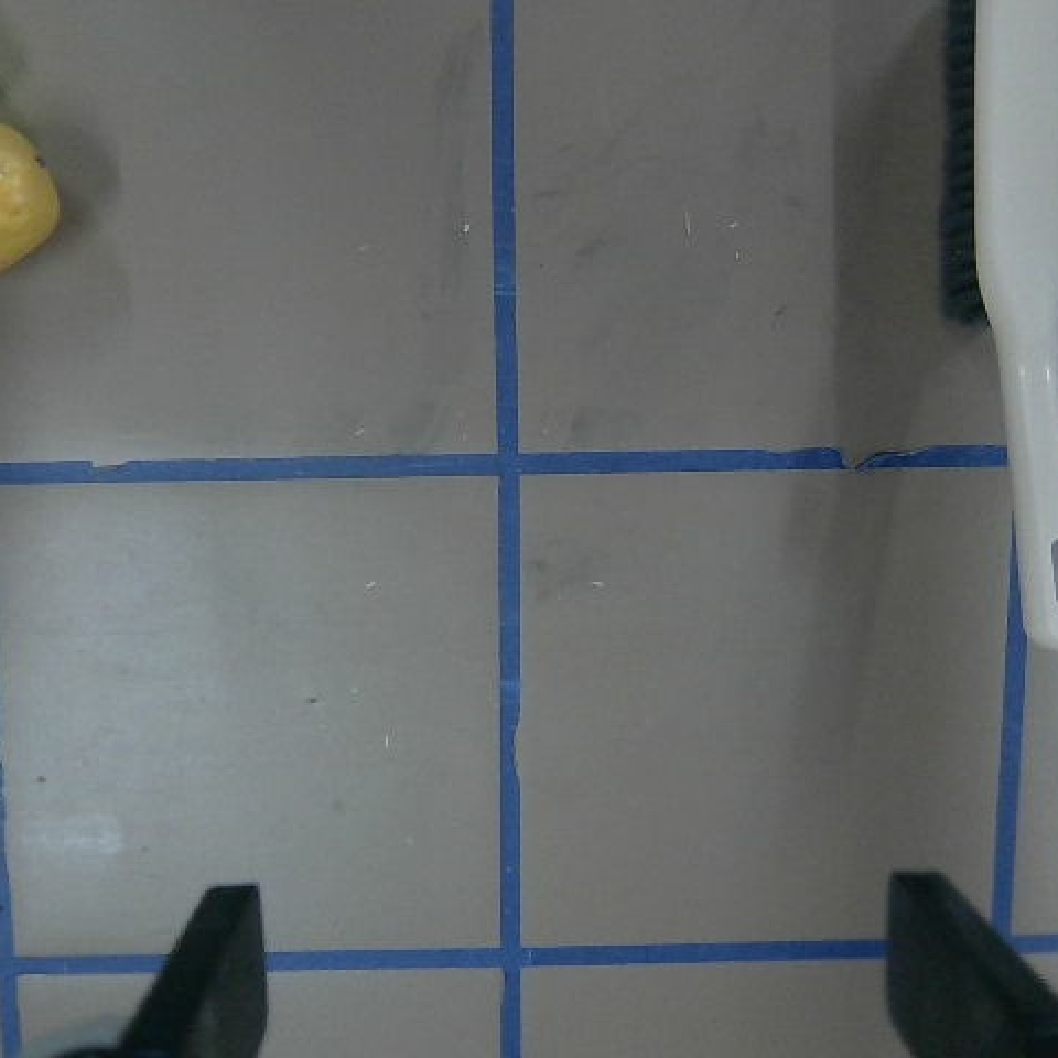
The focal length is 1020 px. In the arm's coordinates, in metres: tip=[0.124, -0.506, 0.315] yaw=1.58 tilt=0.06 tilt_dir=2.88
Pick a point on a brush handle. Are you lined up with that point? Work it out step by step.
Brush handle: at (1028, 38)
Spot straight below the gripper: (513, 626)
Offset right in the image ≈ 0.207 m
Offset up in the image ≈ 0.237 m
Image right, in the arm's axes = (cos(yaw), sin(yaw)) = (cos(1.58), sin(1.58)) = (-0.009, 1.000)
Image up, in the arm's axes = (-sin(yaw), cos(yaw)) = (-1.000, -0.009)
Move = offset right * image right + offset up * image up = 0.207 * (-0.009, 1.000) + 0.237 * (-1.000, -0.009) = (-0.239, 0.205) m
Goal = tip + move = (0.124, -0.506) + (-0.239, 0.205) = (-0.115, -0.301) m
Distance to move = sqrt((-0.239)^2 + 0.205^2) = 0.315 m
Lined up (within 0.02 m)? 0.315 >= 0.02, so no
